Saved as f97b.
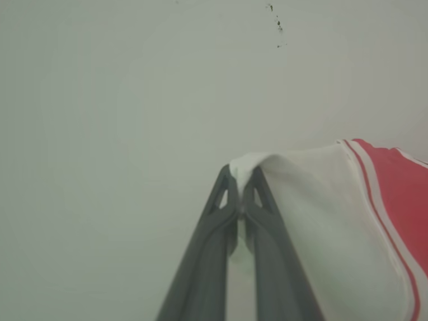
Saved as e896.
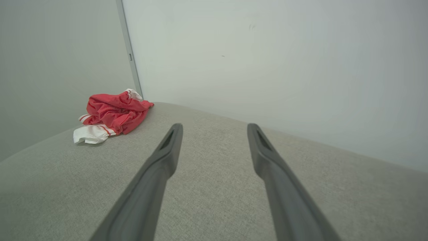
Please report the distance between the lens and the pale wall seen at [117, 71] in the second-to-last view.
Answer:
approx. 32.5 cm
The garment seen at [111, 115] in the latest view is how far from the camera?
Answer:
approx. 39.8 cm
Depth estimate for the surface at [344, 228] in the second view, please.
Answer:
approx. 18.5 cm
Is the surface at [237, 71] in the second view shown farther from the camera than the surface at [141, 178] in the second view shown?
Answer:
yep
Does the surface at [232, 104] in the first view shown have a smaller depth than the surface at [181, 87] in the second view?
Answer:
yep
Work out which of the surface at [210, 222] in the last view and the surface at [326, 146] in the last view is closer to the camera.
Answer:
the surface at [210, 222] in the last view
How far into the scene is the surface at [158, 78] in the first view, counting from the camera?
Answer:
approx. 33.0 cm
